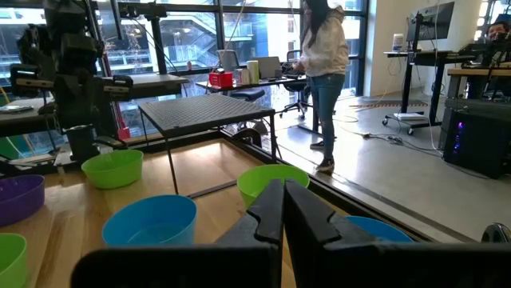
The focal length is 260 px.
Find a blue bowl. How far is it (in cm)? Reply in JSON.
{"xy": [155, 222], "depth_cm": 39.5}
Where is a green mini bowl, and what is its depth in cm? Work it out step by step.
Position in the image: (256, 178)
Edge pixels: (241, 191), (300, 170)
Apparent size = √((300 - 241)² + (191 - 170)²) = 63 px
Real size ≈ 11.1 cm
Depth = focal length × real size / apparent size = 260 × 11.1 / 63 = 45.8 cm
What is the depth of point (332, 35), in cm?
209.9
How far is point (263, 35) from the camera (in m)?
3.837
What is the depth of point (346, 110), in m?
4.635
